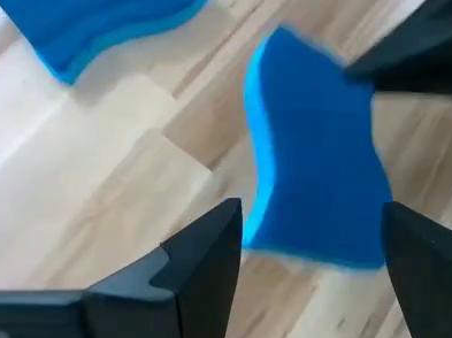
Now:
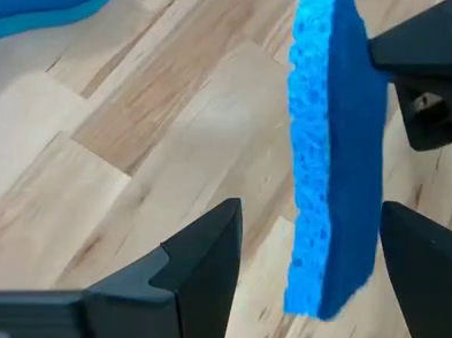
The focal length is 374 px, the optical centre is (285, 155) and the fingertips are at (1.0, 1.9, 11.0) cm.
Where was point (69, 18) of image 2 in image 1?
[166, 27]
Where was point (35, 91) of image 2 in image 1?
[135, 91]
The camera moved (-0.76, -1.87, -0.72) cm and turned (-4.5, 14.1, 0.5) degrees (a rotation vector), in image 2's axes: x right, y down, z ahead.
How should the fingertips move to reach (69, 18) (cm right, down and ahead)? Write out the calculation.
Match in image 1: (166, 27)
Lens distortion: small
Without the rotation = (166, 27) rotated by (4.5, -14.1, -0.5) degrees = (46, -24)
Disparity in y = -24 - 18 = -42 px
Pixels from centre = -24 - 155 = -179 px
Depth = (focal length · move down - pixels from centre · move ahead) / disparity = (374 · (-1.87) - (-179) · (-0.72)) / (-42) = (-699.38 - 128.88) / (-42) = -828.26 / (-42) = 19.7 cm
Right of the camera = (x - centre x) · depth / focal length = (69 - 285) · 19.7 / 374 = -11.4 cm
Down from the camera = (y - centre y) · depth / focal length = (18 - 155) · 19.7 / 374 = -7.2 cm
Offset = (right, down, depth) - fingertips = (-11.4, -7.2, 19.7) - (1.0, 1.9, 11.0) = (-12.4, -9.1, 8.7) cm
Would closing now pinch that exact spot? no
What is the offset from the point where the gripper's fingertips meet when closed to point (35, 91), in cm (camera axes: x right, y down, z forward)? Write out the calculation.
Match in image 1: (135, 91)
Lens distortion: small
Without the rotation = (135, 91) rotated by (4.5, -14.1, -0.5) degrees = (9, 50)
Disparity in y = 50 - 91 = -41 px
Pixels from centre = 50 - 155 = -105 px
Depth = (focal length · move down - pixels from centre · move ahead) / disparity = (374 · (-1.87) - (-105) · (-0.72)) / (-41) = (-699.38 - 75.6) / (-41) = -774.98 / (-41) = 18.9 cm
Right of the camera ≈ -12.8 cm
Down from the camera ≈ -3.3 cm
Offset = (right, down, depth) - fingertips = (-12.8, -3.3, 18.9) - (1.0, 1.9, 11.0) = (-13.8, -5.2, 7.9) cm
Would closing now pinch that exact spot? no
